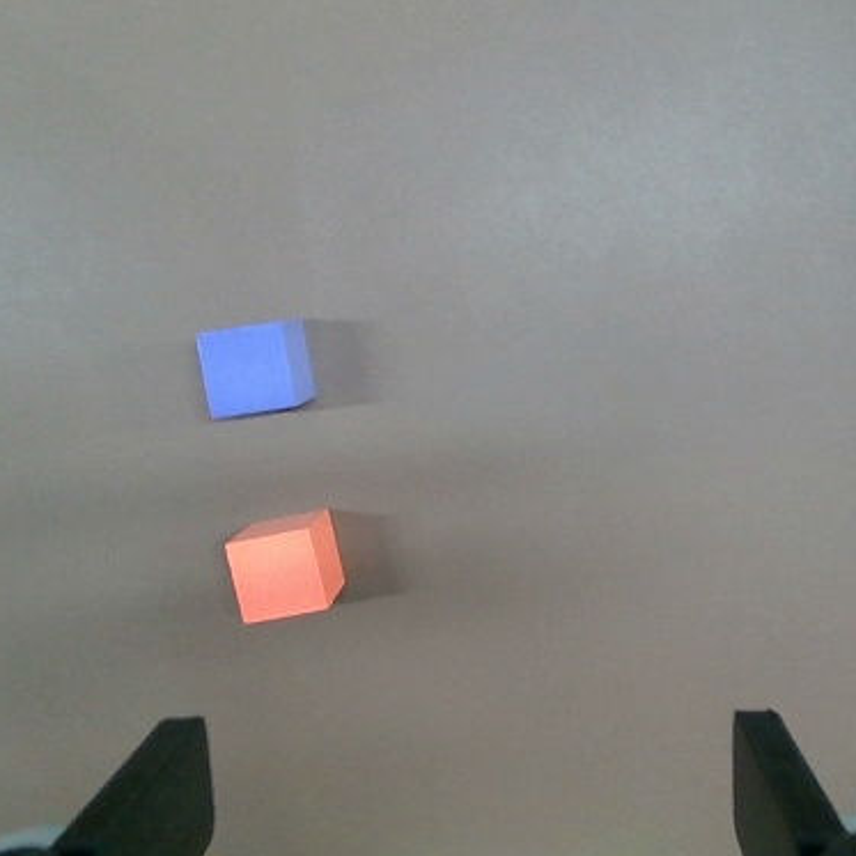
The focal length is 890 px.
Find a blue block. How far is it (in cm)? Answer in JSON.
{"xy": [253, 366], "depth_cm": 60.6}
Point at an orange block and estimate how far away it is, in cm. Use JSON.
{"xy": [283, 561], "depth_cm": 62.6}
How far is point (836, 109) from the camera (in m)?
0.644
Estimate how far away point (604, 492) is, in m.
0.685
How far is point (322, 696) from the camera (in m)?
0.709
